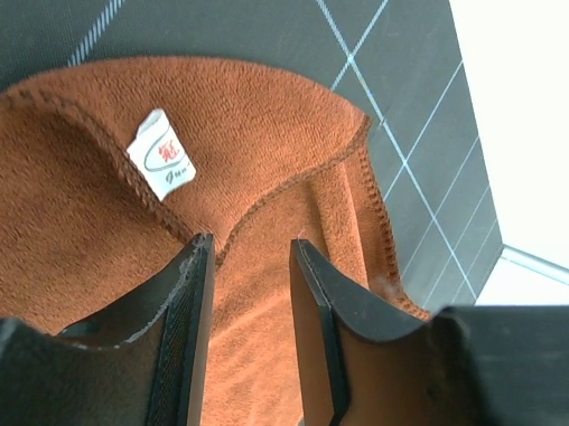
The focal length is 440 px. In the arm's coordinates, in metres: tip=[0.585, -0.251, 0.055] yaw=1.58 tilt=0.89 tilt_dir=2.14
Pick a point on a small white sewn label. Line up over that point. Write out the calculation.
Small white sewn label: at (156, 150)
Going straight down, the gripper lands at: (206, 227)
Error right in the image ≈ -0.021 m
Error up in the image ≈ 0.036 m
Image right, in the arm's axes = (cos(yaw), sin(yaw)) = (cos(1.58), sin(1.58)) = (-0.009, 1.000)
Image up, in the arm's axes = (-sin(yaw), cos(yaw)) = (-1.000, -0.009)
Move = error right × image right + error up × image up = -0.021 × (-0.009, 1.000) + 0.036 × (-1.000, -0.009) = (-0.036, -0.021) m
New position = tip + move = (0.585, -0.251) + (-0.036, -0.021) = (0.549, -0.272) m
Distance to move = √((-0.036)² + (-0.021)²) = 0.042 m
Already lined up (within 0.02 m)? 0.042 ≥ 0.02, so no
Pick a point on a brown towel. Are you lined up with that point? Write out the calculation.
Brown towel: at (34, 223)
Going straight down, the gripper lands at: (206, 227)
Error right in the image ≈ -0.055 m
Error up in the image ≈ 0.021 m
Image right, in the arm's axes = (cos(yaw), sin(yaw)) = (cos(1.58), sin(1.58)) = (-0.009, 1.000)
Image up, in the arm's axes = (-sin(yaw), cos(yaw)) = (-1.000, -0.009)
Move = error right × image right + error up × image up = -0.055 × (-0.009, 1.000) + 0.021 × (-1.000, -0.009) = (-0.021, -0.055) m
New position = tip + move = (0.585, -0.251) + (-0.021, -0.055) = (0.564, -0.306) m
Distance to move = √((-0.021)² + (-0.055)²) = 0.059 m
Lined up (within 0.02 m)? 0.059 ≥ 0.02, so no
